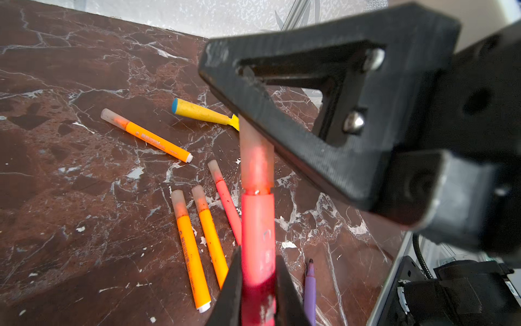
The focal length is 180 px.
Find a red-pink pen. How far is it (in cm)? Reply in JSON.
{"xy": [257, 308], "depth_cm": 7.1}
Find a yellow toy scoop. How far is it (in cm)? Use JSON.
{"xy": [185, 109], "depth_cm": 30.8}
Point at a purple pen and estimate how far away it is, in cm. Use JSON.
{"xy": [310, 285], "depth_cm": 25.8}
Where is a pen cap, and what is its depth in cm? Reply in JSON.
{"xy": [111, 117], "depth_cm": 26.0}
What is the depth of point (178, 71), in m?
0.399
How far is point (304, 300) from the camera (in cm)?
25.1
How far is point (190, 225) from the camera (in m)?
0.232
